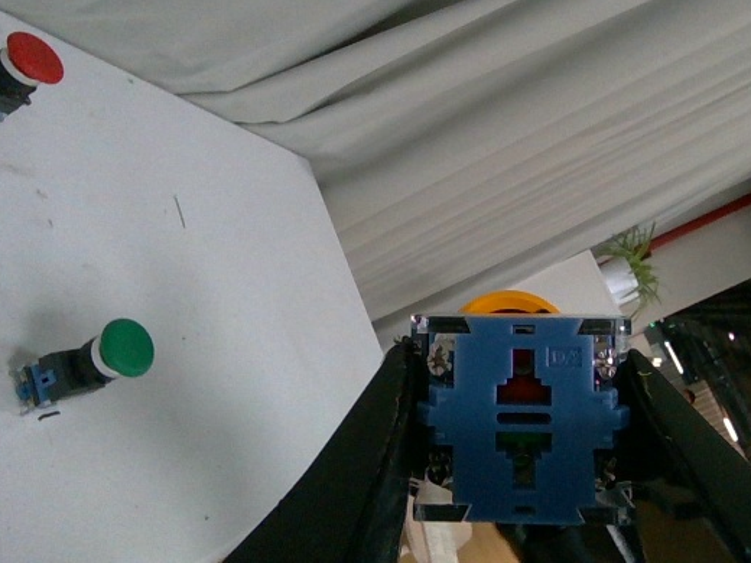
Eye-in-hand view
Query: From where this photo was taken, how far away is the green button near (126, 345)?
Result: The camera is 13.7 inches from the green button near (126, 345).
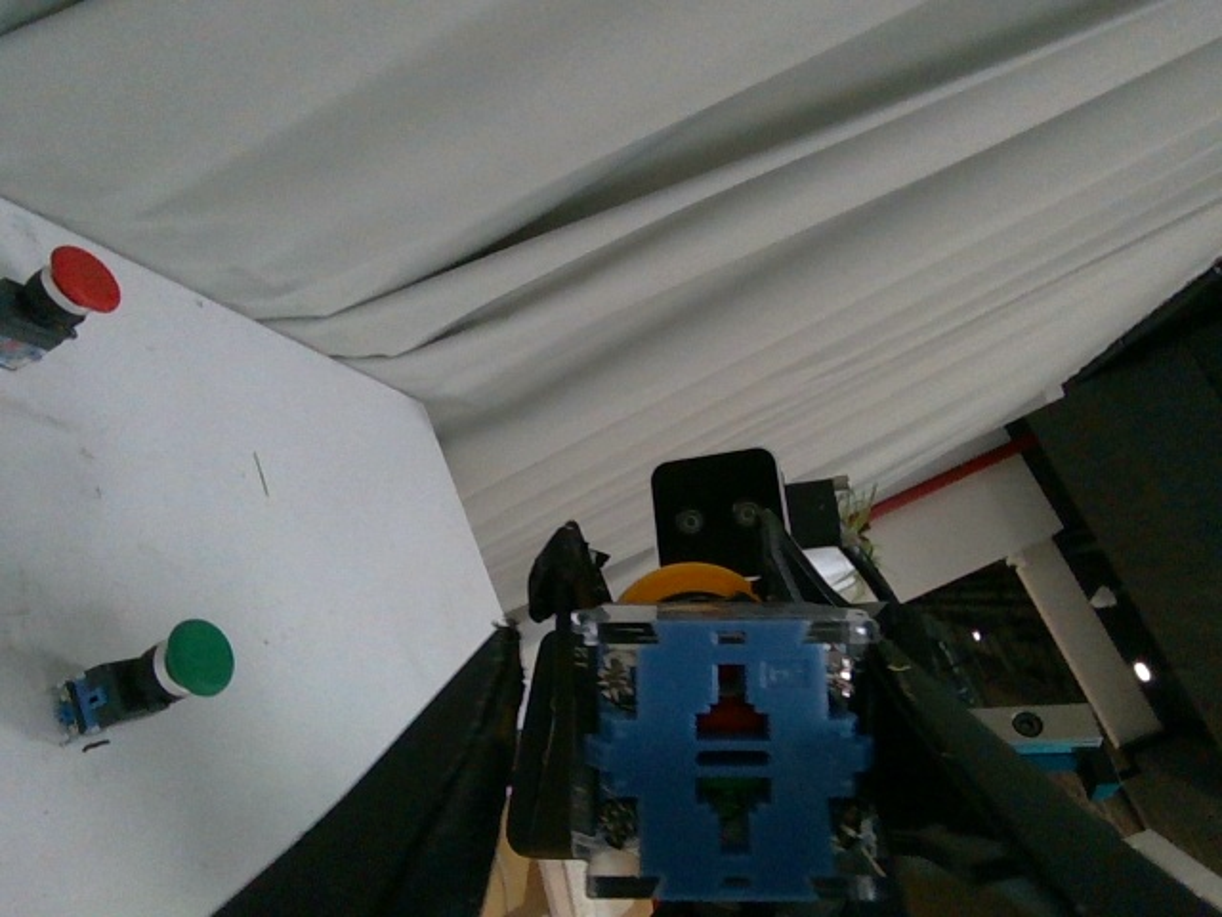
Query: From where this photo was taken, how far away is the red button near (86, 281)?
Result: The camera is 15.5 inches from the red button near (86, 281).
